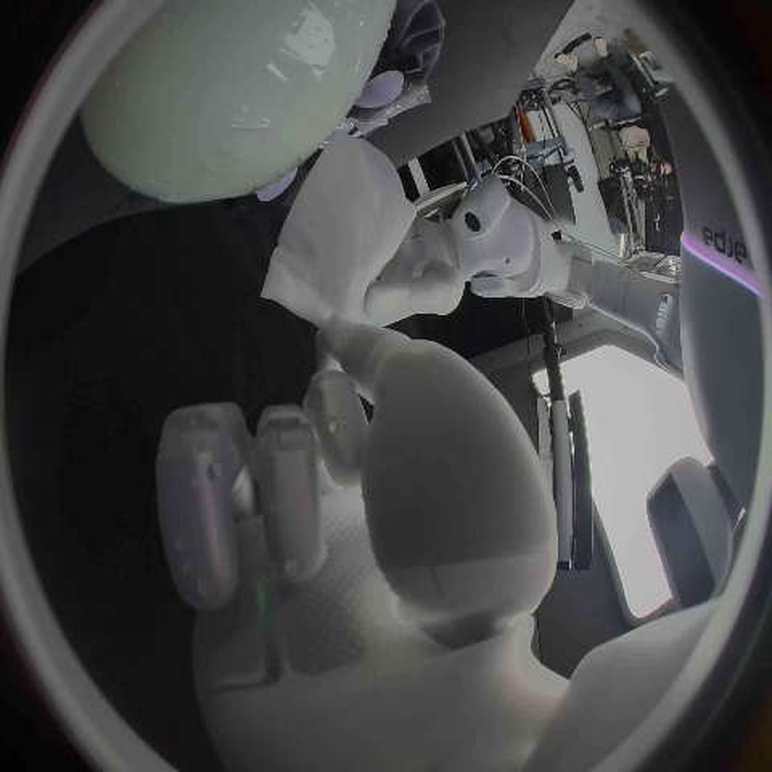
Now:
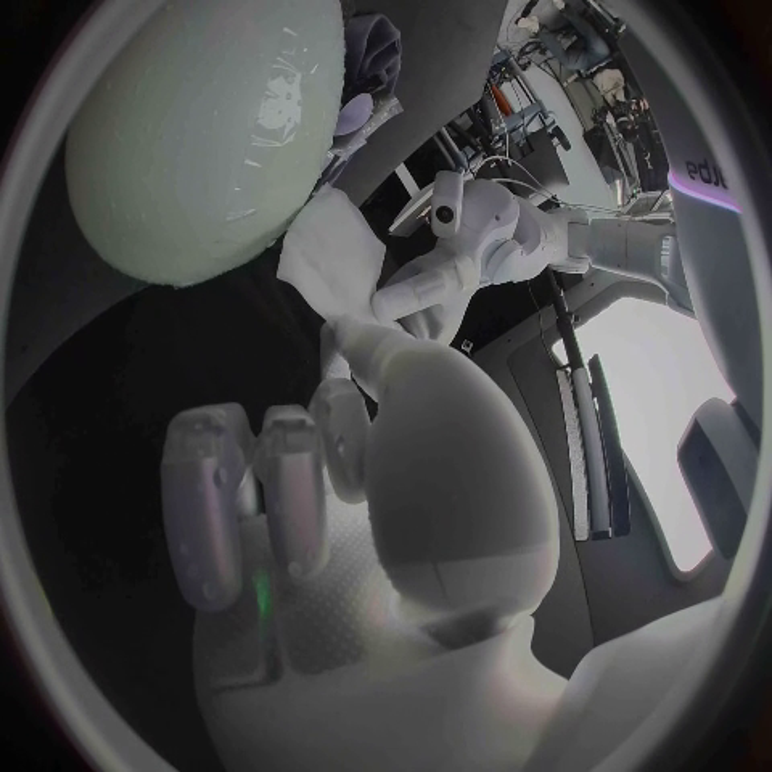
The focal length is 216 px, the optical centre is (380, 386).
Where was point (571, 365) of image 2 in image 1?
[552, 396]
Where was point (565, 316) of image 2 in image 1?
[553, 347]
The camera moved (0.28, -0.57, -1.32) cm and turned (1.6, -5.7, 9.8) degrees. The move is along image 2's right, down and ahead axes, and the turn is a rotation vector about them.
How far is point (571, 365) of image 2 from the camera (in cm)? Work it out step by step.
In image 1: (552, 396)
Lens distortion: too large to triangulate
Depth ≈ 47.6 cm
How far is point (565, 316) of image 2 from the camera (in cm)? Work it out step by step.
In image 1: (553, 347)
Lens distortion: too large to triangulate
Depth ≈ 49.9 cm
